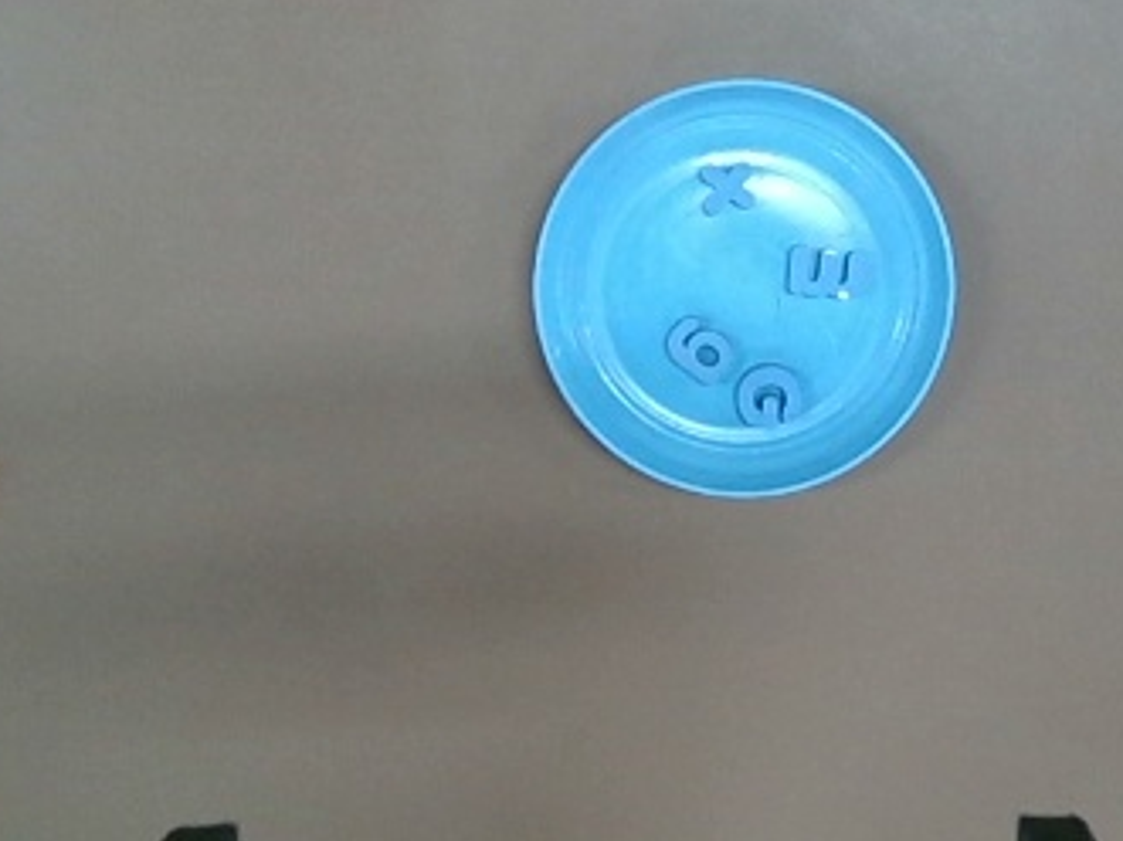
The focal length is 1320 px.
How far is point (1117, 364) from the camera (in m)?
0.646
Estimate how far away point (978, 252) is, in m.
0.638
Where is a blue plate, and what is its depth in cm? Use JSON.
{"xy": [744, 256], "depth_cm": 63.6}
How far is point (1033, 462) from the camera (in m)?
0.653
